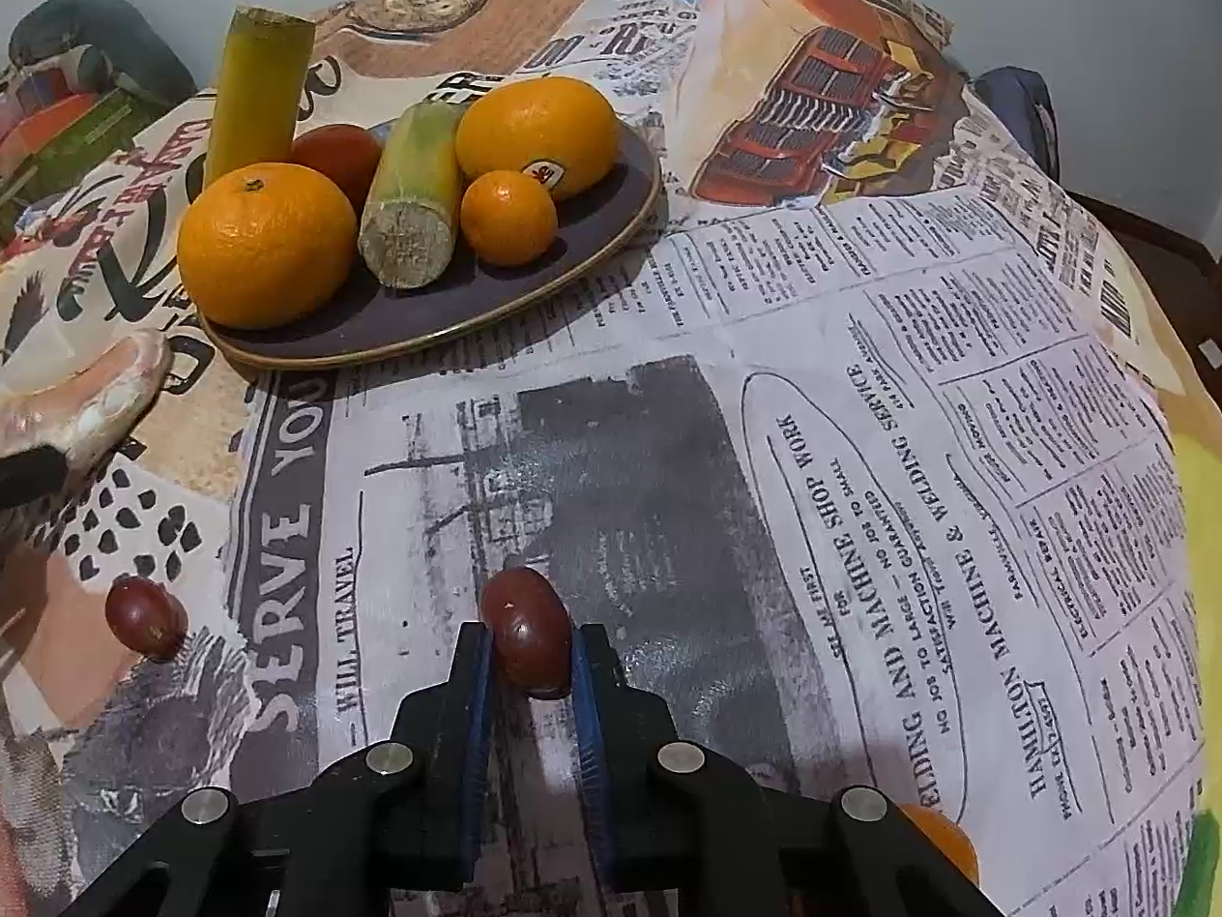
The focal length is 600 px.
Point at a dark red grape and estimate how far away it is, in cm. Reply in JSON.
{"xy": [529, 628], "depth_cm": 11.8}
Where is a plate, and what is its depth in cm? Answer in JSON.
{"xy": [601, 244], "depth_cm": 17.5}
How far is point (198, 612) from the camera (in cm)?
14.4
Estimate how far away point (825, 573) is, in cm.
12.7
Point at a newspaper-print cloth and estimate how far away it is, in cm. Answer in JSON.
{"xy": [832, 488], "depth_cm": 13.8}
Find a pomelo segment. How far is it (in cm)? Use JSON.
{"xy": [70, 409], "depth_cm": 18.2}
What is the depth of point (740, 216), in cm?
19.5
